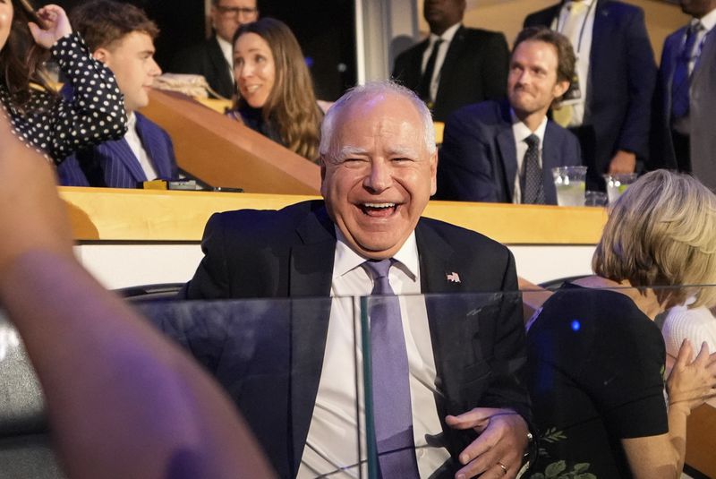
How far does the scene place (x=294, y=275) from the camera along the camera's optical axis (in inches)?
75.1

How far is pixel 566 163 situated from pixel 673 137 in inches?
29.2

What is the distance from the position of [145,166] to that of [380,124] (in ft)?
4.99

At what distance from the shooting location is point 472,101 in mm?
5160

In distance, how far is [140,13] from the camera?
11.3 feet

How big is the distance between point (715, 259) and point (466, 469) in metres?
1.15

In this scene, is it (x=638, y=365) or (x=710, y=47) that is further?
(x=710, y=47)

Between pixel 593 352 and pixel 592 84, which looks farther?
pixel 592 84

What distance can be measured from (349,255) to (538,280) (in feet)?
4.67

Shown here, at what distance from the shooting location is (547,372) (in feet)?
3.89

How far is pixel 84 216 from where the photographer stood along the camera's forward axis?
7.91ft

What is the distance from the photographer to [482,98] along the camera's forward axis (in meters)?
5.15

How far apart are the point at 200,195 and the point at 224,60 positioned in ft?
9.54

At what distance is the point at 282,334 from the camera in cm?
104

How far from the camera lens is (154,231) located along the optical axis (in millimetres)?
2545

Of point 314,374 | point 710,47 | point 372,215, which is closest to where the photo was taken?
point 314,374

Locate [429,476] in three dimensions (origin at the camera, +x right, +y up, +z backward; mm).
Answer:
(76, -253, -1104)

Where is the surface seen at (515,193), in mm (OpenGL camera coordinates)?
(580, 168, -3797)

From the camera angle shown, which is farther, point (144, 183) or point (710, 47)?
point (710, 47)

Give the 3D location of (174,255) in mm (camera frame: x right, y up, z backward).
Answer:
(-463, -41, -2602)

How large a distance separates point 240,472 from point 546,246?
3113mm

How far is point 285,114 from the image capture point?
13.0 ft

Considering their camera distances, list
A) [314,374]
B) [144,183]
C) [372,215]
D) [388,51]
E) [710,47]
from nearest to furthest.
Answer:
[314,374] < [372,215] < [144,183] < [710,47] < [388,51]
